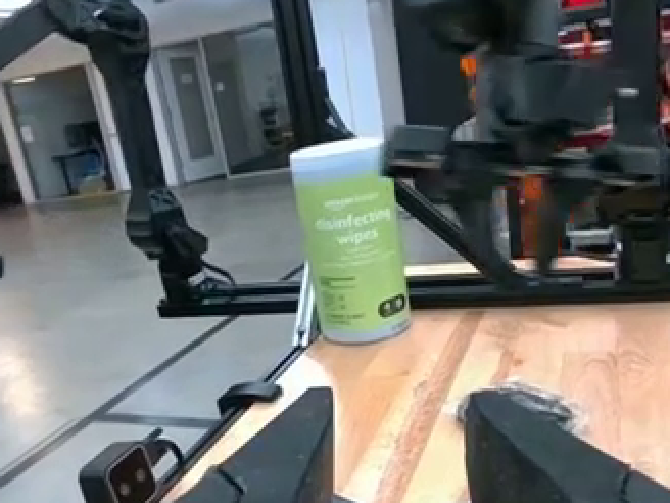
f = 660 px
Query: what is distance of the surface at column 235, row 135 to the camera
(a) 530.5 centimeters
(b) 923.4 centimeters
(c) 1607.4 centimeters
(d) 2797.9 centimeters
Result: a
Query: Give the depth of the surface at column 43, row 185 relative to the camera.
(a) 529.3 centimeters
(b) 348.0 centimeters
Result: a
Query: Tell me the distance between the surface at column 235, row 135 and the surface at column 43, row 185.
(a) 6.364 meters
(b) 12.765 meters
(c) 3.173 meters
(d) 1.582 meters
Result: d
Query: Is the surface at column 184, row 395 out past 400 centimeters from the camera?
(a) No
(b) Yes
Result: a
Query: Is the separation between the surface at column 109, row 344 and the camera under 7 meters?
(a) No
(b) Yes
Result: b
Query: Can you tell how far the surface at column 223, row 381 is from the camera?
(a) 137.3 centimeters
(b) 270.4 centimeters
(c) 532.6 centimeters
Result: b
